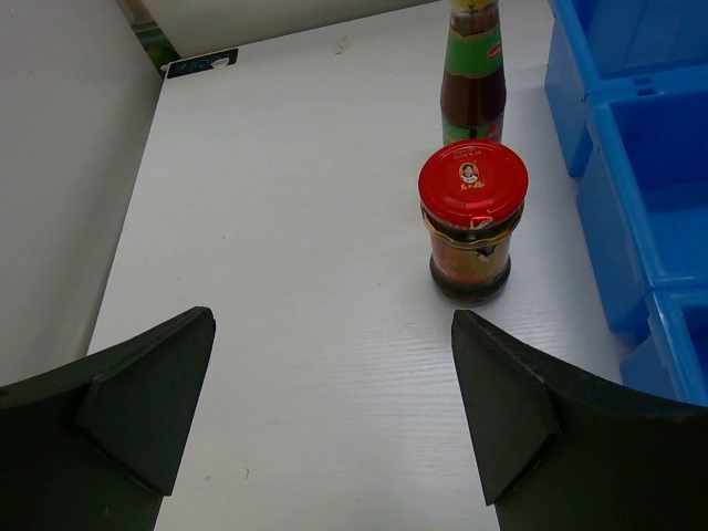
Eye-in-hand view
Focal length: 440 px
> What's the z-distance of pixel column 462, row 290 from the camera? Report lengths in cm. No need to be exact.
35 centimetres
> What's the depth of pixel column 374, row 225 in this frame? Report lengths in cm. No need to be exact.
43 centimetres
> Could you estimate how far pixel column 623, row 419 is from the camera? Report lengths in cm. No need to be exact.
6 centimetres
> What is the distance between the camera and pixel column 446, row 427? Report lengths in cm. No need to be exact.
33 centimetres
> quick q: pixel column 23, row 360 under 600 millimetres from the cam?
yep
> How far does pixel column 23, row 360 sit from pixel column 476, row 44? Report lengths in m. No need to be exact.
0.50 metres
